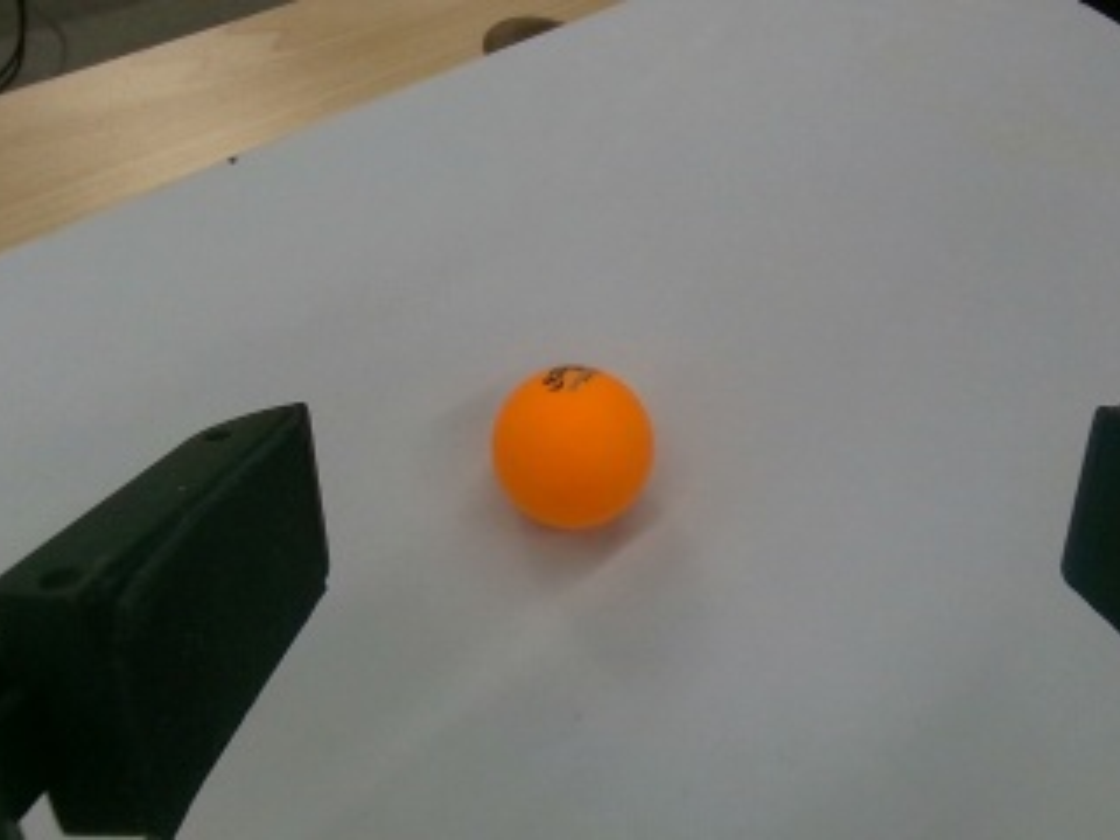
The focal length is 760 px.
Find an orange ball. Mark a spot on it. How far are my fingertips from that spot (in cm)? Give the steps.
Where the fingertips would meet: pixel (680, 433), depth ≈ 11.2 cm
Orange ball: pixel (572, 449), depth ≈ 17.6 cm
Forward = object depth - fingertip depth = 17.6 - 11.2 = 6.4 cm
Right of the fingertips ≈ -1.9 cm
Down from the fingertips ≈ 0.5 cm
Straight-line distance = √(forward² + right² + down²) = √(6.4² + (-1.9)² + 0.5²) = 6.7 cm
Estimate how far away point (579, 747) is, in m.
0.173
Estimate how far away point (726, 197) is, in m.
0.276
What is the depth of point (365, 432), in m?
0.208
